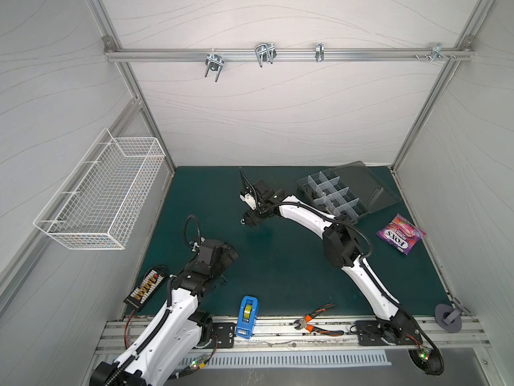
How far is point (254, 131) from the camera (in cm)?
110.6
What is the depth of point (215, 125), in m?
1.075
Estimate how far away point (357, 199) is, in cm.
104.9
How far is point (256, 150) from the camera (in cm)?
117.9
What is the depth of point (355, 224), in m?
0.981
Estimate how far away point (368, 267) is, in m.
0.662
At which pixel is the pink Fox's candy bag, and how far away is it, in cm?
(402, 234), 96.6 cm
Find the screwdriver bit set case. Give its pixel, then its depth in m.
(154, 275), 0.865 m
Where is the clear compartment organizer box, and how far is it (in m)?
(353, 190), 1.099 m
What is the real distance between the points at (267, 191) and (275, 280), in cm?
32.8
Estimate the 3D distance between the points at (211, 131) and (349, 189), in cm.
70.2
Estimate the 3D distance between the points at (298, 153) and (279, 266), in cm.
57.2
